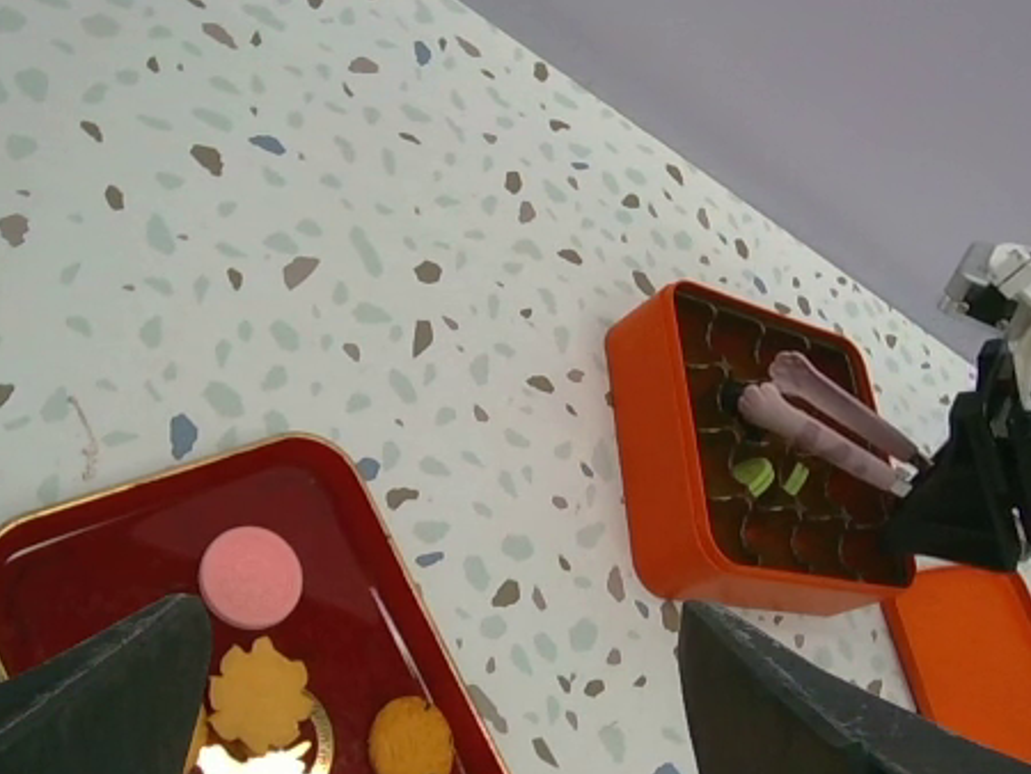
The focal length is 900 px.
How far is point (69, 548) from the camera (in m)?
0.353
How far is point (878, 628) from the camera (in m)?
0.610
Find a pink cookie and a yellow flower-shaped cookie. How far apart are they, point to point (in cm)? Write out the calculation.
Pink cookie: pixel (250, 573), depth ≈ 38.0 cm
Yellow flower-shaped cookie: pixel (260, 699), depth ≈ 35.5 cm
Gap across the image ≈ 4.9 cm
Depth gap = 38.0 - 35.5 = 2.5 cm
Total distance = √(gap across the image² + depth gap²) = √(4.9² + 2.5²) = 5.5 cm
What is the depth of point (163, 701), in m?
0.127
